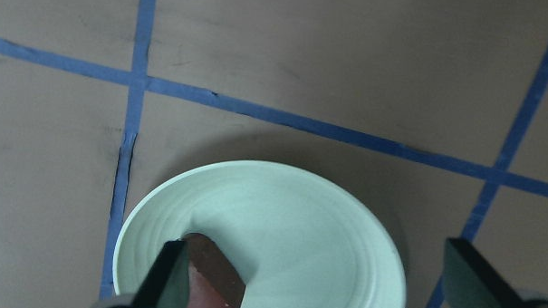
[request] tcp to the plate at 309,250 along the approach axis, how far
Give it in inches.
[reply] 5.2 inches
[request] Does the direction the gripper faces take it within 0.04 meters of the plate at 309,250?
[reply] No
